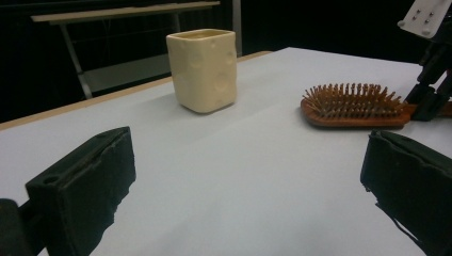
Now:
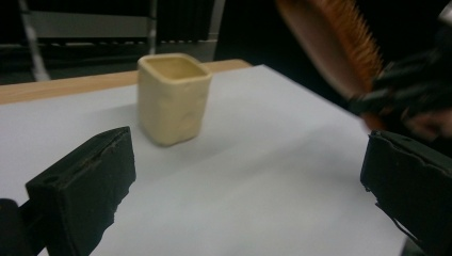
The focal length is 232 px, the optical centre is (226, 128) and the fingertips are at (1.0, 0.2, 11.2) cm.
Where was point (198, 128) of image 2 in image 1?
[235, 93]
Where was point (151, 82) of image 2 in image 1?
[179, 49]
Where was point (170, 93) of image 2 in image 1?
[197, 50]
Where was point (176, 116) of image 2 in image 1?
[209, 77]
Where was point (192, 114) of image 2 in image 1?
[225, 75]
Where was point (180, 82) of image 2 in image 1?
[205, 39]
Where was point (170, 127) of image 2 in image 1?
[206, 90]
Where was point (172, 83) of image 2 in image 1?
[197, 40]
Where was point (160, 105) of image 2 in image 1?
[192, 66]
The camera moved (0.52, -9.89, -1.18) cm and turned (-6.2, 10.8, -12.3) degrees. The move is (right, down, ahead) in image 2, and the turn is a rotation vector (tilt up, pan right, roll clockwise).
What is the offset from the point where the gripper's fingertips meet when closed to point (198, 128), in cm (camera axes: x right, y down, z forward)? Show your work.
Same point in image 1: (235, 93)
Lens distortion: small
Without the rotation = (235, 93) rotated by (6.2, -10.8, 12.3) degrees = (201, 65)
Parallax in y = 65 - 128 = -63 px
Pixels from centre = 65 - 128 = -63 px
Depth = (focal length * move down - pixels from centre * move ahead) / parallax = (232 * (-9.89) - (-63) * (-1.18)) / (-63) = (-2294.48 - 74.34) / (-63) = -2368.82 / (-63) = 37.6 cm
Right of the camera = (x - centre x) * depth / focal length = (198 - 226) * 37.6 / 232 = -4.5 cm
Down from the camera = (y - centre y) * depth / focal length = (128 - 128) * 37.6 / 232 = 0.0 cm
From the fingertips = (right, down, depth) - fingertips = (-4.5, 0.0, 37.6) - (1.0, 0.2, 11.2) = (-5.5, -0.2, 26.4) cm
Between the fingers? no
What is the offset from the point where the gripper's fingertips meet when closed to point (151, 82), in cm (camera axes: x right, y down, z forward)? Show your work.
Same point in image 1: (179, 49)
Lens distortion: small
Without the rotation = (179, 49) rotated by (6.2, -10.8, 12.3) degrees = (151, 1)
Parallax in y = 1 - 82 = -81 px
Pixels from centre = 1 - 128 = -127 px
Depth = (focal length * move down - pixels from centre * move ahead) / parallax = (232 * (-9.89) - (-127) * (-1.18)) / (-81) = (-2294.48 - 149.86) / (-81) = -2444.34 / (-81) = 30.2 cm
Right of the camera = (x - centre x) * depth / focal length = (151 - 226) * 30.2 / 232 = -9.8 cm
Down from the camera = (y - centre y) * depth / focal length = (82 - 128) * 30.2 / 232 = -6.0 cm
From the fingertips = (right, down, depth) - fingertips = (-9.8, -6.0, 30.2) - (1.0, 0.2, 11.2) = (-10.8, -6.2, 19.0) cm
Between the fingers? no
